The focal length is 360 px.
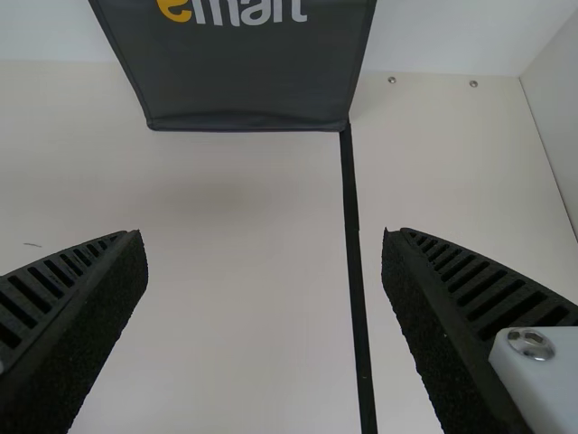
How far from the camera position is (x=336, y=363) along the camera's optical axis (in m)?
0.399

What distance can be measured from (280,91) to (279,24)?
10.1cm

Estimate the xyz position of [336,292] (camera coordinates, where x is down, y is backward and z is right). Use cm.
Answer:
(9.3, -43.4, 5.7)

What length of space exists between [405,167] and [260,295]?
278 mm

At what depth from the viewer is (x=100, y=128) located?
52.3 cm

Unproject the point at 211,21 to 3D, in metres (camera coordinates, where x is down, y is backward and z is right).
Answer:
(-0.198, -0.357, -0.079)

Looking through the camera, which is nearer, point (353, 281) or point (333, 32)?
point (333, 32)

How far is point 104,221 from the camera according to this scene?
0.459 m

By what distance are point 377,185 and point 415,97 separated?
18.9 centimetres

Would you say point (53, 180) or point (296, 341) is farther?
point (53, 180)

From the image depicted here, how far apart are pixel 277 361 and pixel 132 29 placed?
1.294 feet

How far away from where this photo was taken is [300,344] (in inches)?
16.00

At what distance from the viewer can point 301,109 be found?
1.637 ft

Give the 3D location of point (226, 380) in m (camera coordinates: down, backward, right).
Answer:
(0.179, -0.386, -0.070)

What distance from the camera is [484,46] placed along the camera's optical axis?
1.821 ft

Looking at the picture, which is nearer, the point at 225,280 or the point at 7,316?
the point at 7,316

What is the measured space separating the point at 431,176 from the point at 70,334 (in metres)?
0.512

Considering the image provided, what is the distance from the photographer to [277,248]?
45.5 cm

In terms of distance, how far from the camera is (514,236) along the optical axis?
477 mm

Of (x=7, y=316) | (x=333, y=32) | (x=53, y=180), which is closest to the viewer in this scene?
(x=7, y=316)

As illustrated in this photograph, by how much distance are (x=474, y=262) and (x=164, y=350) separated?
0.386m

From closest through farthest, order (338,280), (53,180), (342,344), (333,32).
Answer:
(333,32) < (342,344) < (338,280) < (53,180)

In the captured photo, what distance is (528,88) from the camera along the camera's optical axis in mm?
584
